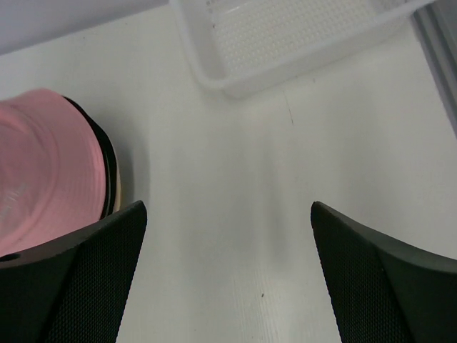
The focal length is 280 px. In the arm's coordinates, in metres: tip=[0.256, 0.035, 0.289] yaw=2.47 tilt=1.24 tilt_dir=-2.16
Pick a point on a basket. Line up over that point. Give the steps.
Basket: at (246, 46)
Spot straight below the gripper: (280, 247)
Offset right in the picture: about -0.034 m
Offset up in the picture: about 0.348 m
Picture right, in the arm's axes = (cos(yaw), sin(yaw)) = (cos(2.47), sin(2.47)) = (-0.783, 0.622)
Picture up, in the arm's axes = (-sin(yaw), cos(yaw)) = (-0.622, -0.783)
Move = offset right * picture right + offset up * picture up = -0.034 * (-0.783, 0.622) + 0.348 * (-0.622, -0.783) = (-0.190, -0.294) m
New position = tip + move = (0.256, 0.035) + (-0.190, -0.294) = (0.066, -0.259) m
Distance to move = sqrt((-0.190)^2 + (-0.294)^2) = 0.350 m
Lined up already (within 0.02 m)? 0.350 >= 0.02, so no
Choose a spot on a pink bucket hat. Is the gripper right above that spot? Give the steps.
Pink bucket hat: at (53, 185)
Spot straight below the gripper: (280, 247)
Offset right in the picture: about -0.252 m
Offset up in the picture: about 0.066 m
Picture right, in the arm's axes = (cos(yaw), sin(yaw)) = (cos(2.47), sin(2.47)) = (-0.783, 0.622)
Picture up, in the arm's axes = (-sin(yaw), cos(yaw)) = (-0.622, -0.783)
Move = offset right * picture right + offset up * picture up = -0.252 * (-0.783, 0.622) + 0.066 * (-0.622, -0.783) = (0.156, -0.208) m
New position = tip + move = (0.256, 0.035) + (0.156, -0.208) = (0.412, -0.173) m
Distance to move = sqrt(0.156^2 + (-0.208)^2) = 0.260 m
Lined up (within 0.02 m)? 0.260 >= 0.02, so no
